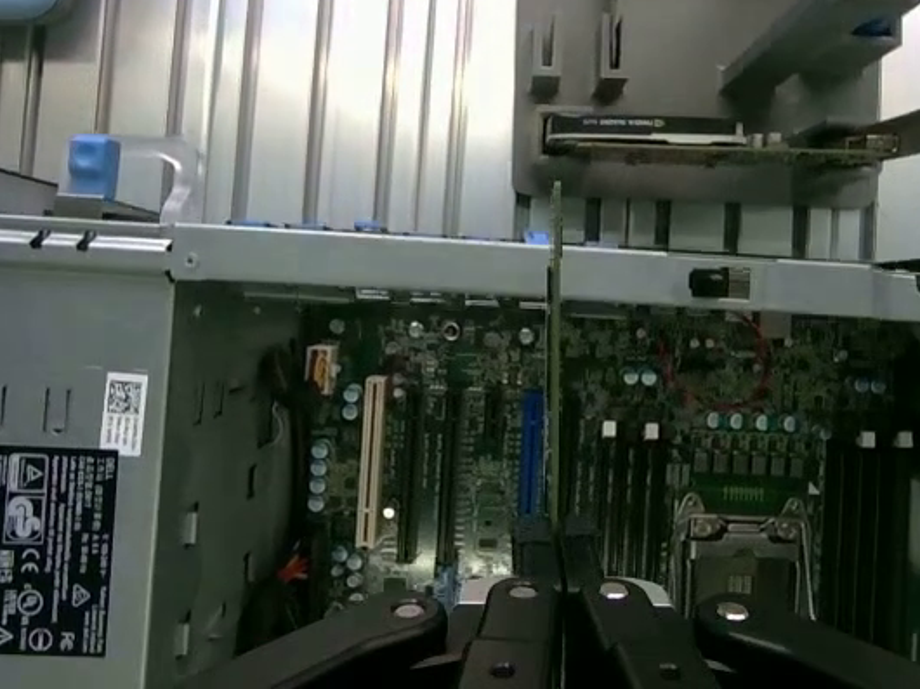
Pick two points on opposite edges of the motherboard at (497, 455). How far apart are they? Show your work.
Physical size ≈ 27.4 cm
Edges: (307, 455), (824, 457)
Size in the image = √((824 - 307)² + (457 - 455)²) = 517 px
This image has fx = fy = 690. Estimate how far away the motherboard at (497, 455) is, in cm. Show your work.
Depth = focal length · physical size / size in the image = 690 · 27.4 / 517 = 36.6 cm
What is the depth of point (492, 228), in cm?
38.2
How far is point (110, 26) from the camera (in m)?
0.380
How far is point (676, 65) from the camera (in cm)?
38.3
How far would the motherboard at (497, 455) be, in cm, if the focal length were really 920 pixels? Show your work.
Depth = focal length · physical size / size in the image = 920 · 27.4 / 517 = 48.8 cm
